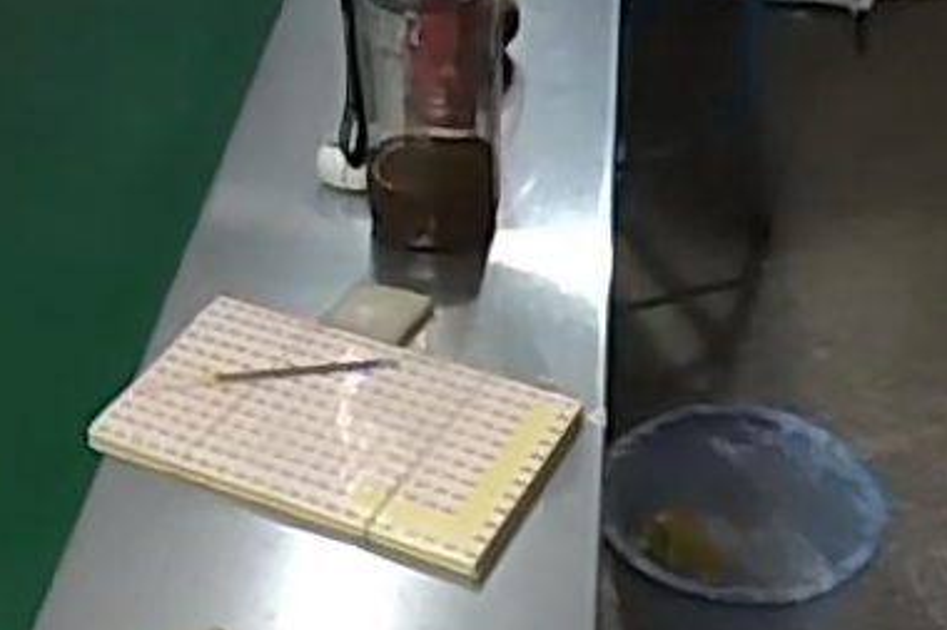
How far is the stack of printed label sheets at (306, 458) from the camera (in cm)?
71.0
